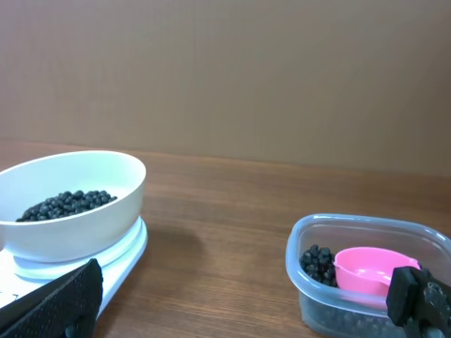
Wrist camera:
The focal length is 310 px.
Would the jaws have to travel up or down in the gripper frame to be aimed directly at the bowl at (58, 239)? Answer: down
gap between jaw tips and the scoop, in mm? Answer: 249
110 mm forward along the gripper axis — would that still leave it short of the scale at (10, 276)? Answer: yep
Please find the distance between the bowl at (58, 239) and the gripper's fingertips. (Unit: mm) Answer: 251
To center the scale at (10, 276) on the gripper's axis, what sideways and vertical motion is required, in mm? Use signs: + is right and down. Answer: -244, 156
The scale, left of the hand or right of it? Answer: left
